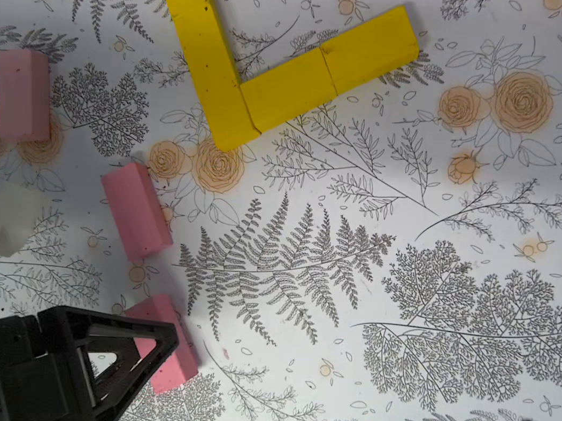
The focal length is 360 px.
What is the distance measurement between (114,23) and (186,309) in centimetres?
21.3

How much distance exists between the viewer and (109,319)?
0.211 meters

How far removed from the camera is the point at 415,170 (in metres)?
0.243

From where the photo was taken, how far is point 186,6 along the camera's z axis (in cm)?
28.1

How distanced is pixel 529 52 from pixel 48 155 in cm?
36.5

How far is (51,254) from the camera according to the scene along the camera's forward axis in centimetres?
31.2

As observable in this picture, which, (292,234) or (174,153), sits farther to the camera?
(174,153)

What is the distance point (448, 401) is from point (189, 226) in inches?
8.66

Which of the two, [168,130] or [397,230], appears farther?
[168,130]

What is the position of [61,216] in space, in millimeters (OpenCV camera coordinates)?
(-167, 6, 313)

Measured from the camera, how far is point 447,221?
0.769ft

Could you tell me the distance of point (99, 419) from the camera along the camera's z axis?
0.189 m

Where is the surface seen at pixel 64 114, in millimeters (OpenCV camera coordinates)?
(-165, -68, 318)

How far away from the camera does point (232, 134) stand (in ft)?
0.868

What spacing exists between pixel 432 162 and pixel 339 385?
0.526 feet

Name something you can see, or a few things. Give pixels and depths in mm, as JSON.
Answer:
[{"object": "yellow blocks", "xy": [290, 90], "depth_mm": 256}]

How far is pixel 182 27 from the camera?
0.280 metres

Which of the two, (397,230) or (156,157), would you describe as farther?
(156,157)
